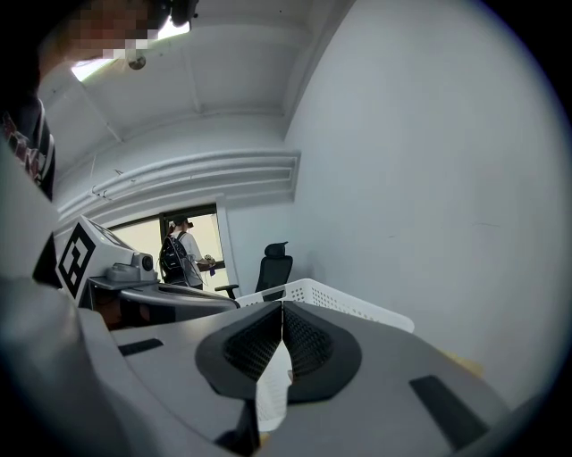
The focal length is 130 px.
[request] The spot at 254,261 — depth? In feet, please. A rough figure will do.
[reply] 6
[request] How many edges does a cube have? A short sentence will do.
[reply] A cube has twelve edges.
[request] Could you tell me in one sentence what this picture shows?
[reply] A fisheye view past a dark gripper shows a white-walled room with a perforated white basket, a black office chair, and a person wearing a backpack in the background.
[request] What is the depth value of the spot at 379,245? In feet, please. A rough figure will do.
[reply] 2
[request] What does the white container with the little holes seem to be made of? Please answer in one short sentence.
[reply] It seems to be made of plastic.
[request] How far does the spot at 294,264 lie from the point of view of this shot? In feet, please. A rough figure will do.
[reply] 6
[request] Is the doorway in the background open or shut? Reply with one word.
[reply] Open
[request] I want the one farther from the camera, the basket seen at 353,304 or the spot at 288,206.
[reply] spot at 288,206
